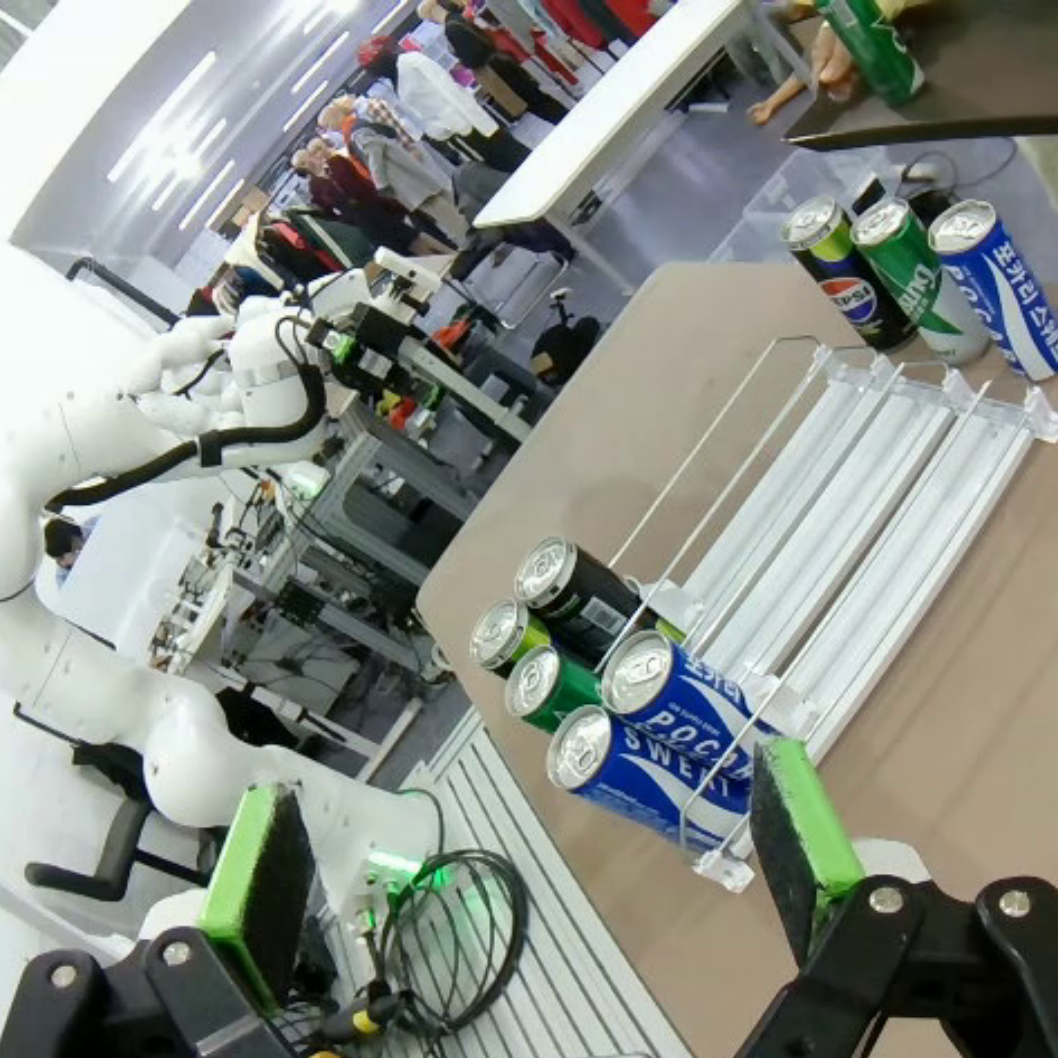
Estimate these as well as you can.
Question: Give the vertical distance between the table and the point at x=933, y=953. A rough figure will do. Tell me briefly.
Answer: Its height is 32 centimetres.

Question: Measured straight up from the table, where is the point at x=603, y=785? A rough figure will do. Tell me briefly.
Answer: Its height is 13 centimetres.

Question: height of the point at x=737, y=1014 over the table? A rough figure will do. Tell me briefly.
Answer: It's 0 centimetres up.

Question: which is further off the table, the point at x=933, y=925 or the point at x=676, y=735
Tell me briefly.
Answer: It's the point at x=933, y=925.

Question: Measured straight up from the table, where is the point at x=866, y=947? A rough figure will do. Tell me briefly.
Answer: Its height is 33 centimetres.

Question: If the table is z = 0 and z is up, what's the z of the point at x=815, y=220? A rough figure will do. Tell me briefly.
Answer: Its height is 14 centimetres.

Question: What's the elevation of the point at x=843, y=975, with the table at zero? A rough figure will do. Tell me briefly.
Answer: Its height is 34 centimetres.

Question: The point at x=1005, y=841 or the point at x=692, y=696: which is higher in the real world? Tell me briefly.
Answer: The point at x=692, y=696 is higher.

